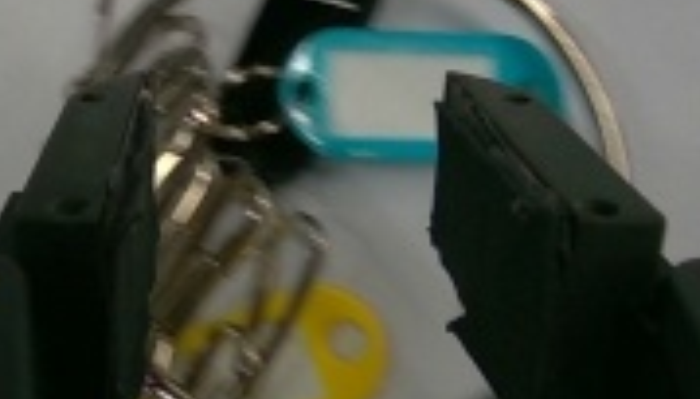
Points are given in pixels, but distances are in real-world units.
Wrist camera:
range pixel column 385, row 107 to pixel column 404, row 267:
2.7cm
measured depth of pixel column 326, row 158:
15.1cm
estimated 3D distance, pixel column 326, row 158 to pixel column 561, row 72:
4.4cm
depth at pixel column 412, row 181:
15.1cm
measured depth of pixel column 385, row 107:
14.5cm
